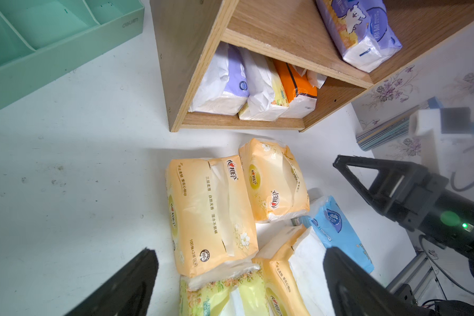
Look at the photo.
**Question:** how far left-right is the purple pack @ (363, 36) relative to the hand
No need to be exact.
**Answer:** right by 16cm

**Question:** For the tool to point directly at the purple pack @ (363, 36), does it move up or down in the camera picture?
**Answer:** up

